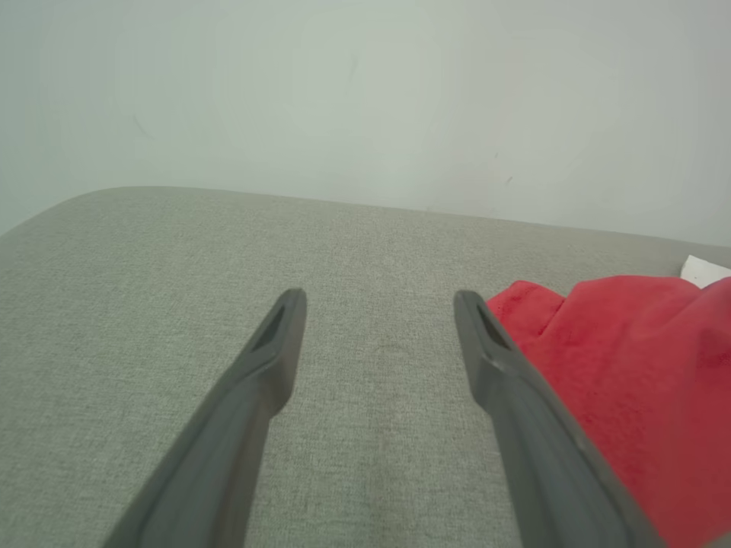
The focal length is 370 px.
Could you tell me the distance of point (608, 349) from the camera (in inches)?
8.21

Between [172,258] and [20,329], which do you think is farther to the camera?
[172,258]

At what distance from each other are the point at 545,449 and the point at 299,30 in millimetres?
583

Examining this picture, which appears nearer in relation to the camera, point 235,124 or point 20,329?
point 20,329

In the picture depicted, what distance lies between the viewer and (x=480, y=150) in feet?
1.90

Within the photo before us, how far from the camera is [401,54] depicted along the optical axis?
0.52 meters

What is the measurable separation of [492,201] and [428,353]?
1.524ft

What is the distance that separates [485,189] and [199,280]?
1.611 ft

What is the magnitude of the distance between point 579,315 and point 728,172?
0.63m

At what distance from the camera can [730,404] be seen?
17.3cm

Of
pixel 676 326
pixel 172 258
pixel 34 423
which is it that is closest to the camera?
pixel 34 423

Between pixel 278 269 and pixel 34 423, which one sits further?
pixel 278 269

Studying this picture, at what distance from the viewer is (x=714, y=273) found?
36.2cm

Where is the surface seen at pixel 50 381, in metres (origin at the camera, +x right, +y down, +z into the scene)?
(-0.171, 0.058, 0.190)

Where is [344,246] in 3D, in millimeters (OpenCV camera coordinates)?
(-18, -25, 328)

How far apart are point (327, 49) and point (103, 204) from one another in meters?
0.35

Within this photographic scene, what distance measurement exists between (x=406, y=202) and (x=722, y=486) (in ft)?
1.72

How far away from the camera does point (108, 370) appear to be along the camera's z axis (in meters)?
0.20

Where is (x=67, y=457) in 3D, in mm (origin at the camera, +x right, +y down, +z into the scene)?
(-138, 85, 160)

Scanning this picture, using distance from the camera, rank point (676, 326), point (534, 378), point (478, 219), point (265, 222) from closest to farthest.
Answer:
1. point (534, 378)
2. point (676, 326)
3. point (265, 222)
4. point (478, 219)

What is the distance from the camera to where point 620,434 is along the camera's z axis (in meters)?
0.17

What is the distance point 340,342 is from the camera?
0.23m

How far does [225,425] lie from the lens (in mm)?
66
